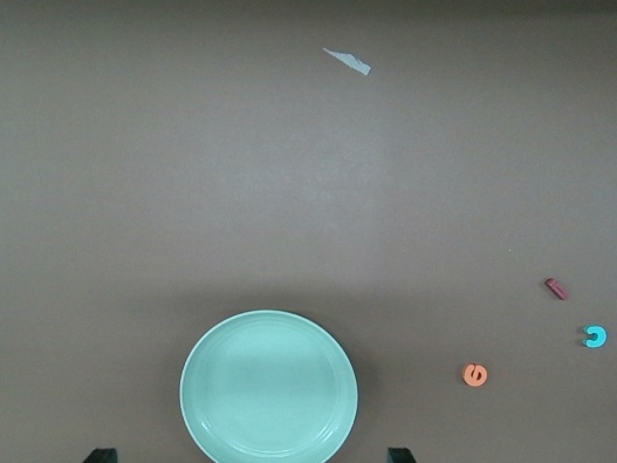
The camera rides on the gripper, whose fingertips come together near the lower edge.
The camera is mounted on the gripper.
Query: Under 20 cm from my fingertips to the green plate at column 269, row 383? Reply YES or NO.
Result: NO.
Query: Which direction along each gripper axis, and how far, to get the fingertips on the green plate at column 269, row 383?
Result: 0.5 cm left, then 8.1 cm down, then 35.1 cm forward.
